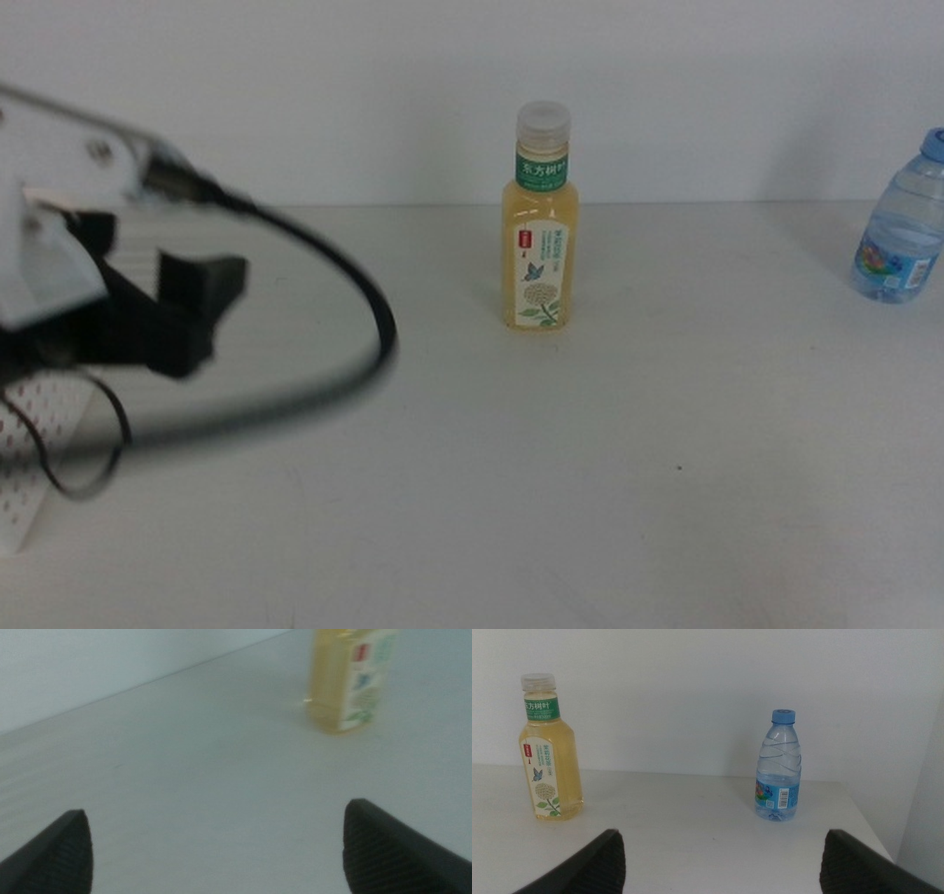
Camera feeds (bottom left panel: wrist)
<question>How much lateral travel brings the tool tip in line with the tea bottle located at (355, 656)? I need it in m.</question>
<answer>right: 0.123 m</answer>
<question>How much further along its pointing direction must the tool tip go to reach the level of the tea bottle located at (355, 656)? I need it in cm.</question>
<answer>25.6 cm</answer>
